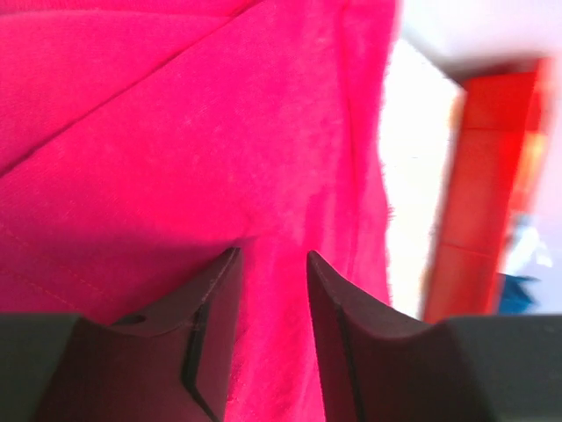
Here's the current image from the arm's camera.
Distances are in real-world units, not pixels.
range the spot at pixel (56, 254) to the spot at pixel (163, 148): 4.6 cm
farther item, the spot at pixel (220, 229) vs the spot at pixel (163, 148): the spot at pixel (220, 229)
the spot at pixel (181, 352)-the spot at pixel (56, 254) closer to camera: the spot at pixel (181, 352)
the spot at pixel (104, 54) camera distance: 10.0 cm
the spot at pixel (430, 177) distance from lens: 37.9 cm
